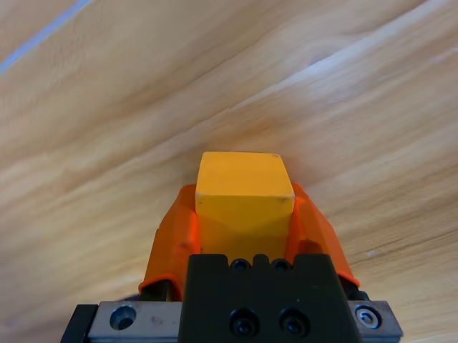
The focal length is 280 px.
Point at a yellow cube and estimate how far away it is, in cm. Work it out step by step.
Pixel: (244, 191)
Endpoints: (195, 207), (293, 207)
Size in the image = 293 − 195 = 98 px
Physical size ≈ 4.0 cm
Depth = focal length × physical size / size in the image = 280 × 4.0 / 98 = 11.4 cm
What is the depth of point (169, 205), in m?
0.160
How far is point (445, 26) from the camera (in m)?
0.107
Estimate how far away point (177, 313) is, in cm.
7.6
